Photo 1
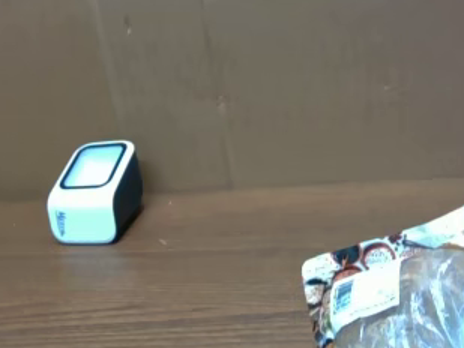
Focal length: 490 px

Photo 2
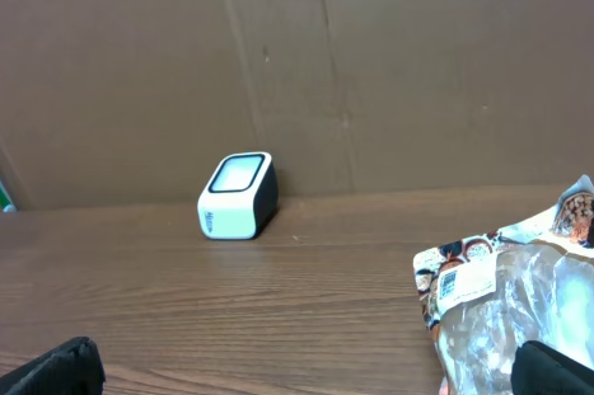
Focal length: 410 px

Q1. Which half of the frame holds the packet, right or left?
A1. right

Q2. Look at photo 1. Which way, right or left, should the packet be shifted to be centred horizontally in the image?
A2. left

